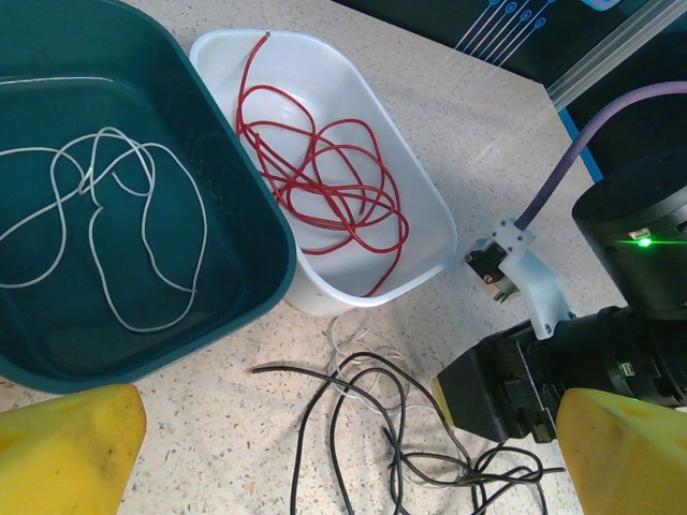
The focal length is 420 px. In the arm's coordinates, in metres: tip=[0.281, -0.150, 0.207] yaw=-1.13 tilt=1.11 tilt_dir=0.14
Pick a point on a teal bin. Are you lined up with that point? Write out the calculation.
Teal bin: pixel (89, 64)
Spot straight below the gripper: (178, 471)
Offset right in the picture ~ -0.122 m
Offset up in the picture ~ 0.258 m
Picture right, in the arm's axes = (cos(yaw), sin(yaw)) = (cos(-1.13), sin(-1.13)) = (0.427, -0.904)
Picture up, in the arm's axes = (-sin(yaw), cos(yaw)) = (0.904, 0.427)
Move = offset right * picture right + offset up * picture up = -0.122 * (0.427, -0.904) + 0.258 * (0.904, 0.427) = (0.181, 0.220) m
Target = tip + move = (0.281, -0.150) + (0.181, 0.220) = (0.462, 0.070) m
Length of the move = sqrt(0.181**2 + 0.220**2) = 0.285 m
Lined up (within 0.02 m)? 0.285 >= 0.02, so no
